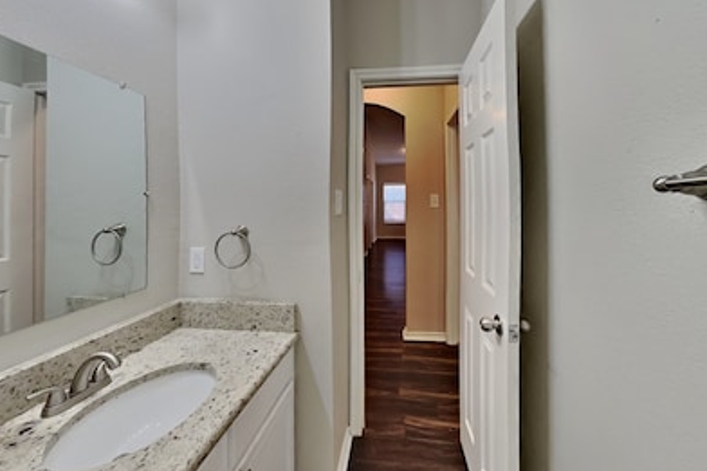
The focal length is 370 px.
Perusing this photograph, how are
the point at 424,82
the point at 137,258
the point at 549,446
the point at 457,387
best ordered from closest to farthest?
the point at 549,446 → the point at 137,258 → the point at 424,82 → the point at 457,387

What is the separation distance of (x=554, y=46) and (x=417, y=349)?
8.20ft

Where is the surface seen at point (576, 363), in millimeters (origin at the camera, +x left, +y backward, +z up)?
(-593, -953, -328)

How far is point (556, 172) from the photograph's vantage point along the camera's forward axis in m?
1.02

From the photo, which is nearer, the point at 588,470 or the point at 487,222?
the point at 588,470

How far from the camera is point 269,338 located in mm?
1499

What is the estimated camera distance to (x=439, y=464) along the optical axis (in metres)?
1.81

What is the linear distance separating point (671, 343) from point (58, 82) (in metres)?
1.59

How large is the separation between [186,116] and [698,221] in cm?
169

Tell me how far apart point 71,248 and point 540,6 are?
1.62 meters

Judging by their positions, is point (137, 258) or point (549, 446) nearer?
point (549, 446)

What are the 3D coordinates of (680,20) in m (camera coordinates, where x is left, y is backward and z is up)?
(-0.54, -0.53, 0.35)

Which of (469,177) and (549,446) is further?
(469,177)

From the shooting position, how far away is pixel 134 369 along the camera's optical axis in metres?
1.25

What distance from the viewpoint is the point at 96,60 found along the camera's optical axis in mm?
1198

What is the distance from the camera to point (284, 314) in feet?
5.10

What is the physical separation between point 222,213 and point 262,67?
2.08 feet

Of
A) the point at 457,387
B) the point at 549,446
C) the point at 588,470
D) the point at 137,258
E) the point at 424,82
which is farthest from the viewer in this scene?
the point at 457,387

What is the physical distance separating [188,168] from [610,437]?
5.43 ft

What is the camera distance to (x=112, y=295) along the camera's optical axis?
131 cm

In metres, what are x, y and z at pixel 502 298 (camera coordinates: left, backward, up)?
(-0.48, -1.14, -0.19)

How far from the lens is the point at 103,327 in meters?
1.29

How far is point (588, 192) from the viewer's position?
845mm
